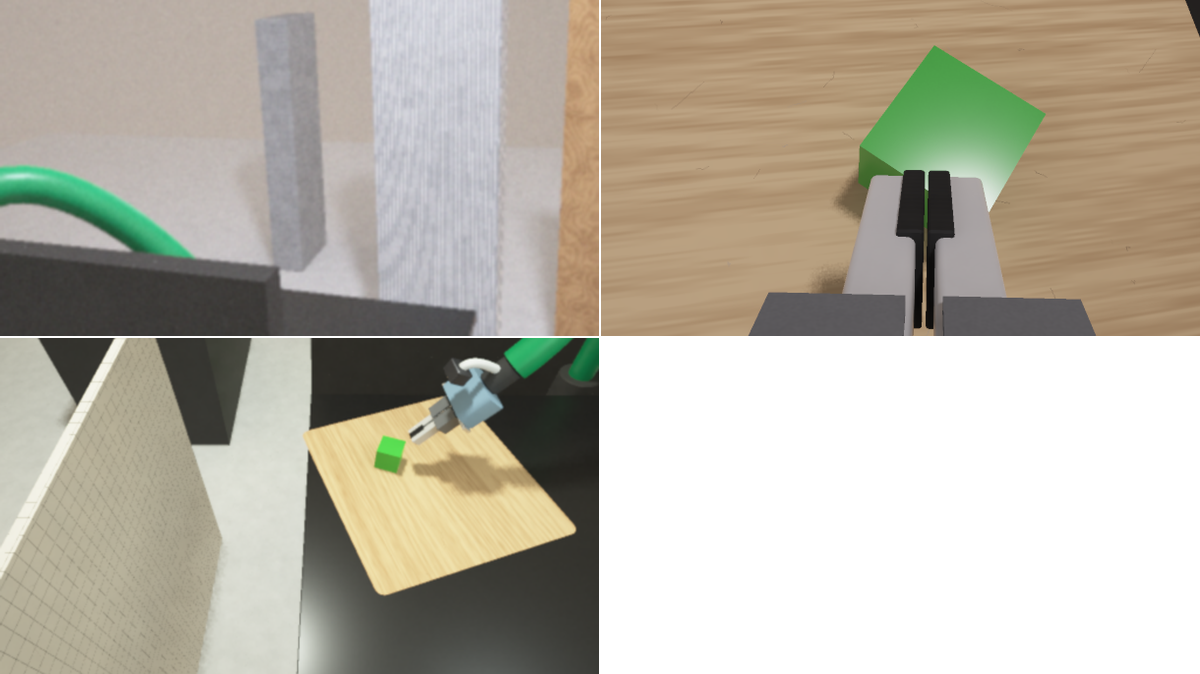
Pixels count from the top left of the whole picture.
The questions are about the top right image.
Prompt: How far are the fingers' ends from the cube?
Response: About 1.8 inches.

